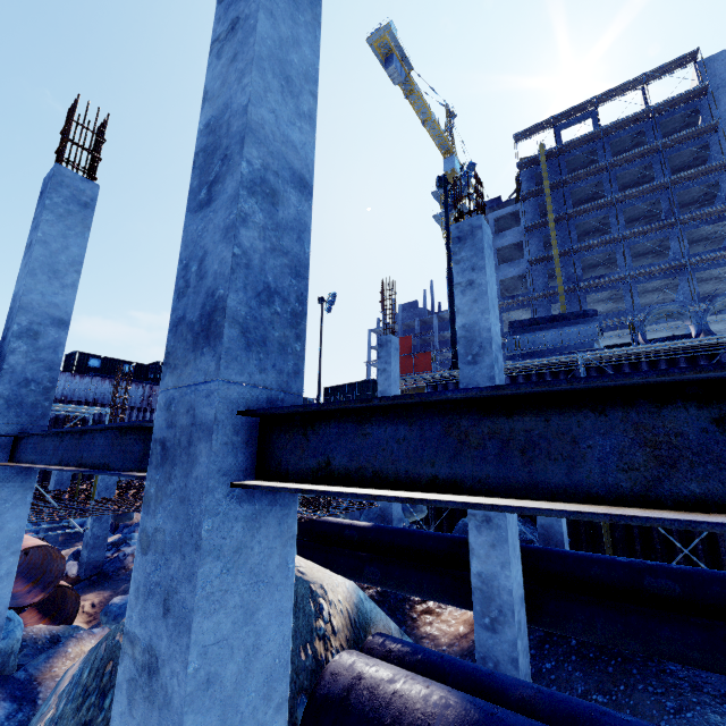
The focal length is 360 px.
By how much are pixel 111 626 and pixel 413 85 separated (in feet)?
208

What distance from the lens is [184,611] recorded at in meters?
1.62

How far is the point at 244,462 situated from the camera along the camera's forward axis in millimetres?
1896

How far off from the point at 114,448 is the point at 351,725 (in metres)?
2.74

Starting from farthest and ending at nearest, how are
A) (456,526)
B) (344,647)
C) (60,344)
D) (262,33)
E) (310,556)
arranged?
(456,526), (310,556), (60,344), (344,647), (262,33)

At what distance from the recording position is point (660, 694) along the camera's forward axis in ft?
18.6

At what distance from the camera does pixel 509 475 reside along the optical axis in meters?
1.21

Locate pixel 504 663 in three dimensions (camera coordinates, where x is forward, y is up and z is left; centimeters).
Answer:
(511, -422, -199)

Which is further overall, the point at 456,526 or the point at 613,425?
the point at 456,526

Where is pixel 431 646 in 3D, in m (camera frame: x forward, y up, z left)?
(8.48, -6.62, -1.60)

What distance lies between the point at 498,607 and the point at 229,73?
687cm

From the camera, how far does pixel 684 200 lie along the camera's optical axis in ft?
113

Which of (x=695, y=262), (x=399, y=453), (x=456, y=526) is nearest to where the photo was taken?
(x=399, y=453)

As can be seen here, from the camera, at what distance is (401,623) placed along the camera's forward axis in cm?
932

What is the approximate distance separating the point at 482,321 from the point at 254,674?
5701mm

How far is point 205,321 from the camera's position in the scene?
79.9 inches

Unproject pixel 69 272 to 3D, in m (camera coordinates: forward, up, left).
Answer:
(5.59, 1.39, 4.52)

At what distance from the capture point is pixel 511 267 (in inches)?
1594

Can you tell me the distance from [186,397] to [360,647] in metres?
3.95

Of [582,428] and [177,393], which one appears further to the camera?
[177,393]

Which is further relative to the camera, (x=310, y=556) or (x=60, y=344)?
(x=310, y=556)

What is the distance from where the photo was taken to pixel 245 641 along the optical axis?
1766 millimetres

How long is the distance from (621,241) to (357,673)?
4231cm
